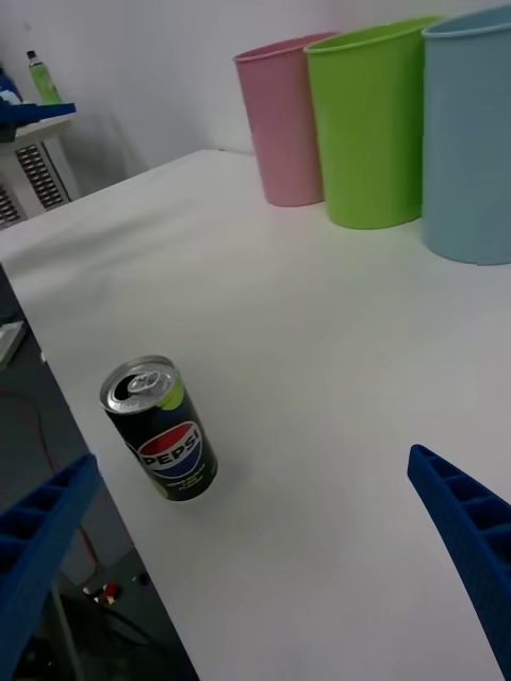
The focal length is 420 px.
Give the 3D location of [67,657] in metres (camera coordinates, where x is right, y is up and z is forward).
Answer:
(-0.206, -0.352, 0.463)

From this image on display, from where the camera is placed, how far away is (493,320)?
390 millimetres

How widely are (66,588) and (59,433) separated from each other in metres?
1.156

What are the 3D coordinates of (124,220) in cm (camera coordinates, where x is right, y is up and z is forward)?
(-25.3, 24.5, 83.1)

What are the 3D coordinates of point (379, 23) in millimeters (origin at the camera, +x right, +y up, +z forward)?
(182, 454, 587)

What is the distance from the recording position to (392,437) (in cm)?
31.5

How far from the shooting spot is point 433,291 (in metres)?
0.445

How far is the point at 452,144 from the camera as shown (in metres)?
0.411

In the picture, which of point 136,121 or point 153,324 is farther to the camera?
point 136,121

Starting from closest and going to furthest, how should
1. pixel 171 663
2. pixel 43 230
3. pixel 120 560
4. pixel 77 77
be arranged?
1. pixel 171 663
2. pixel 43 230
3. pixel 120 560
4. pixel 77 77

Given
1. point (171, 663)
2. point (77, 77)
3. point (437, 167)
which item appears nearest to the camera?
point (437, 167)

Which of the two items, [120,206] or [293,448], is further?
[120,206]

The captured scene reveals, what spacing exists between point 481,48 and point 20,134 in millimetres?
1657

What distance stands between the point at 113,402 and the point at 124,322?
11.03 inches

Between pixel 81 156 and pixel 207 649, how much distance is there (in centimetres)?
259.6

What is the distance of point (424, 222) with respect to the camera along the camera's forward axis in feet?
1.695

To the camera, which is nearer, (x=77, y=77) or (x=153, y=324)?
(x=153, y=324)

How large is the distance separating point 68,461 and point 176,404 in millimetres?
1424

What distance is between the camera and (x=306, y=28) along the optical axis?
2.266 ft

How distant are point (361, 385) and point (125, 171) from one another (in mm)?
1815

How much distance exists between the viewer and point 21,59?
7.564 ft

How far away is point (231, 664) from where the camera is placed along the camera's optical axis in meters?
0.225

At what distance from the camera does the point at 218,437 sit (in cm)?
35.1
